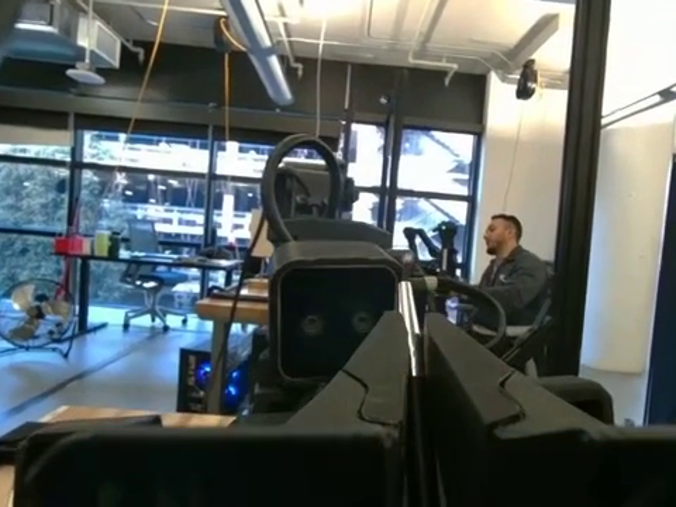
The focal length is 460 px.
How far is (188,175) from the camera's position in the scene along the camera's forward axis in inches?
173.73

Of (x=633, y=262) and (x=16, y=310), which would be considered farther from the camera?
(x=16, y=310)

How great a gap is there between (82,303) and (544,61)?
454.7 centimetres

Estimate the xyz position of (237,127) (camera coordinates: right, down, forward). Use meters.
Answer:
(-0.942, -1.195, 4.425)

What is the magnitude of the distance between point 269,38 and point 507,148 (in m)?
2.303

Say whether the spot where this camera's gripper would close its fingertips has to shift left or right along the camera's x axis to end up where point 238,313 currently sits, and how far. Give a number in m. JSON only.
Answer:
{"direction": "left", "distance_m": 0.409}

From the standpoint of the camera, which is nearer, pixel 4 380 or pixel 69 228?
pixel 4 380

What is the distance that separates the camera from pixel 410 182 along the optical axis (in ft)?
14.211

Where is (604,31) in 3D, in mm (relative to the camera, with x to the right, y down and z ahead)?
(355, -295, 577)

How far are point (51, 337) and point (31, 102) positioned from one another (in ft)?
7.374

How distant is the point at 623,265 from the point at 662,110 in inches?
50.04

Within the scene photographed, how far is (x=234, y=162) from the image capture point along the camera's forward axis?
14.451ft

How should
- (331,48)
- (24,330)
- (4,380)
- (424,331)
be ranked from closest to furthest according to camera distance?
(424,331)
(4,380)
(24,330)
(331,48)

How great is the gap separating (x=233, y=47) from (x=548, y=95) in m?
2.925

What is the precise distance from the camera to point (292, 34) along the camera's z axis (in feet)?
13.547

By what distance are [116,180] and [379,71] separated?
2705 millimetres

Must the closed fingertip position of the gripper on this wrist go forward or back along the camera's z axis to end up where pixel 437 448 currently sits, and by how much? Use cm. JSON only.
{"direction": "back", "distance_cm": 2.3}

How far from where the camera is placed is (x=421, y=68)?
14.440ft

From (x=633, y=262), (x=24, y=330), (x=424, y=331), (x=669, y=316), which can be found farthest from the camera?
(x=24, y=330)

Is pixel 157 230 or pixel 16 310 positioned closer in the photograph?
pixel 16 310

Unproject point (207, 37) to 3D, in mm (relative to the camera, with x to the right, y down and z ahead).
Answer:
(-1192, -1998, 4323)

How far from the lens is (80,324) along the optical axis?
4086 mm

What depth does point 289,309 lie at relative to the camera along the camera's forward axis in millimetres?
172

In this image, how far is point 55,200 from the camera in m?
4.408

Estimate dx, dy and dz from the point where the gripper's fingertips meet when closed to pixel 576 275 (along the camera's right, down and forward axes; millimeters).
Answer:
(299, 9, 473)

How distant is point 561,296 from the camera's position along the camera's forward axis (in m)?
0.583

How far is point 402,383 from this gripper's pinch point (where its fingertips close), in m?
0.038
